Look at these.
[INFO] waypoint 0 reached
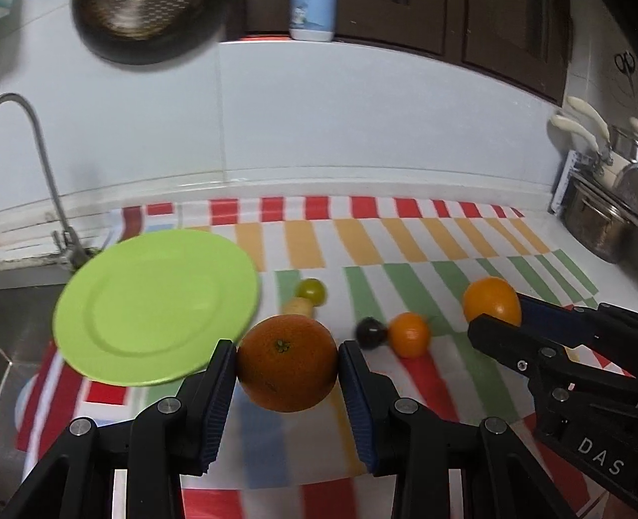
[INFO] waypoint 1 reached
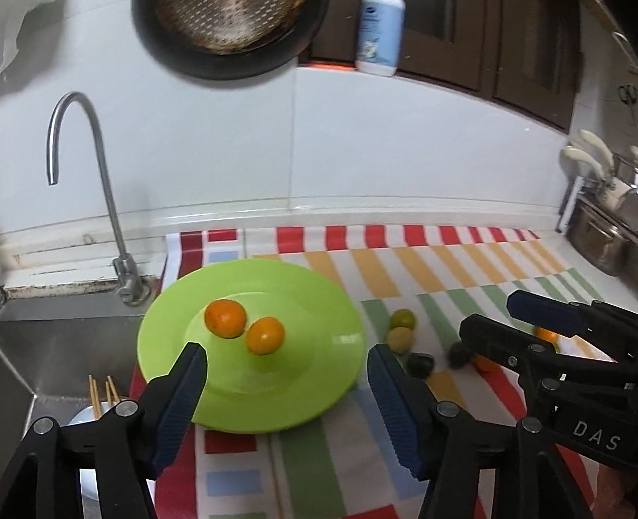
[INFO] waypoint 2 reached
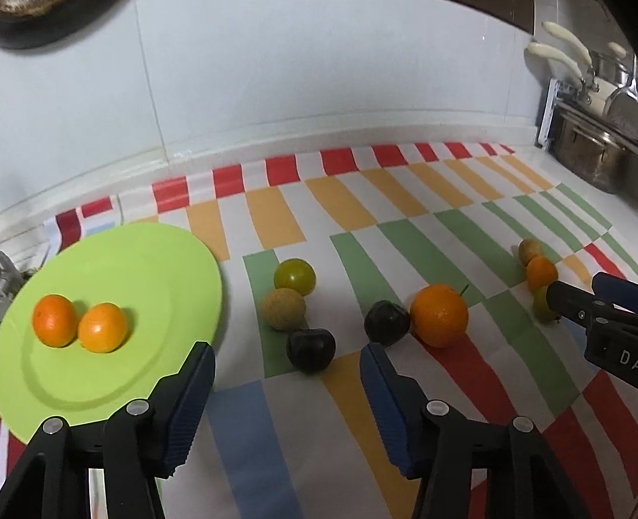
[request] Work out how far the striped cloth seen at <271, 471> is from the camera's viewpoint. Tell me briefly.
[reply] Somewhere near 12.9 cm.
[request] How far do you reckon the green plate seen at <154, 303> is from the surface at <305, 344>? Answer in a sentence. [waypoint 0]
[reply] I get 22.8 cm.
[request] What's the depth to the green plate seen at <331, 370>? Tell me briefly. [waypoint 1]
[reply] Approximately 25.8 cm.
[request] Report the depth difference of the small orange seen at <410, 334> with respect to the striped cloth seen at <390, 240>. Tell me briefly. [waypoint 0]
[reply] Looks like -16.9 cm.
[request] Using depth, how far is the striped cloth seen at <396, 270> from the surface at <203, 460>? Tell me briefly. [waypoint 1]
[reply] Somewhere around 33.2 cm.
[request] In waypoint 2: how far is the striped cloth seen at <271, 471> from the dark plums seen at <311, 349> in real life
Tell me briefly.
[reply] Just about 7.1 cm.
